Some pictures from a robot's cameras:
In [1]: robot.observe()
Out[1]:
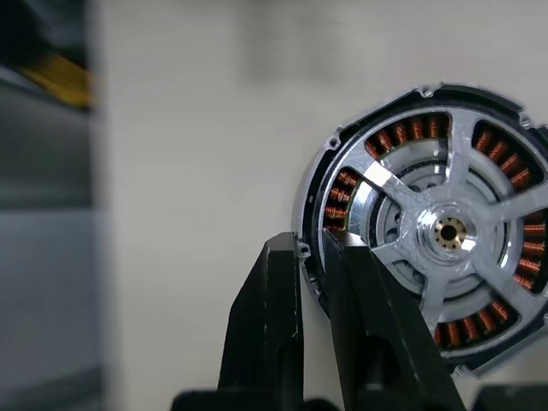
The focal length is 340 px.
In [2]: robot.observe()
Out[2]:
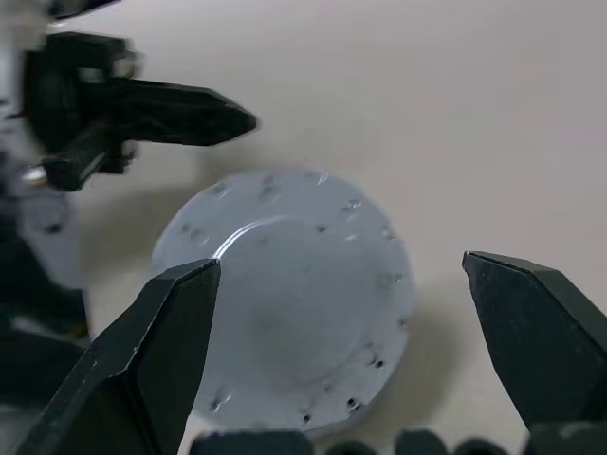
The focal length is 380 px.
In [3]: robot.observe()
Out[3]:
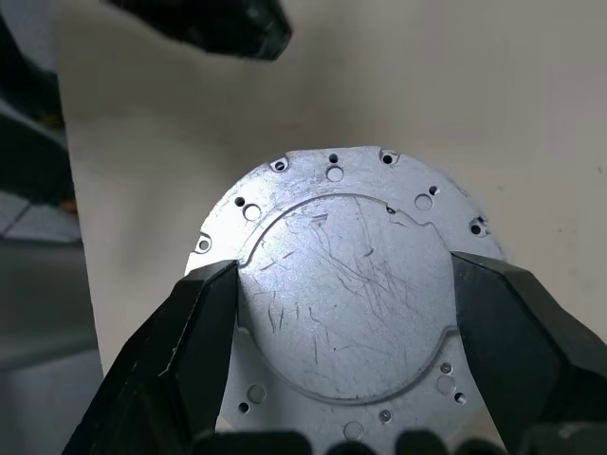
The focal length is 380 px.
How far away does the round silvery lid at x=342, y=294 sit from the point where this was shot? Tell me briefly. Close to 10 centimeters.
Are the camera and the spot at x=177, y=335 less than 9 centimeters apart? Yep.
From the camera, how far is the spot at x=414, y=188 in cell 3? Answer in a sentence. I'd estimate 10 centimeters.
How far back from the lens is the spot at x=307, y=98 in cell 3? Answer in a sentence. It's about 15 centimeters away.
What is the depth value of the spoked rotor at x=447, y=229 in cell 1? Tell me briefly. Maybe 12 centimeters.
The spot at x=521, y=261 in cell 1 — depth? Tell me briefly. 12 centimeters.
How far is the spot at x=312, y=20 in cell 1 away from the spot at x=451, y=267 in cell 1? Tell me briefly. About 13 centimeters apart.
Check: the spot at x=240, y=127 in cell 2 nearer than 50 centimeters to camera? Yep.
